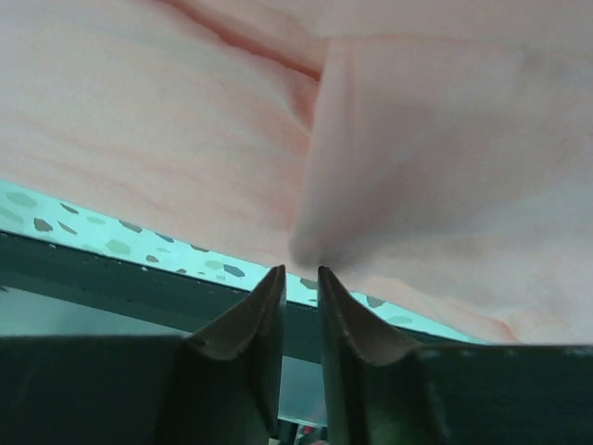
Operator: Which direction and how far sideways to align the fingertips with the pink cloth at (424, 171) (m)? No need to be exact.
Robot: 0.04 m right.
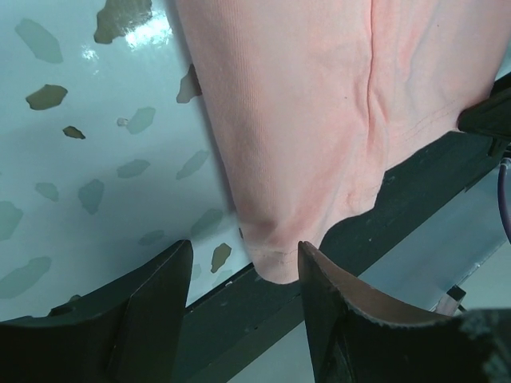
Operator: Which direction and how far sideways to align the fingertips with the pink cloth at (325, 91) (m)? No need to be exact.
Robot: 0.04 m right.
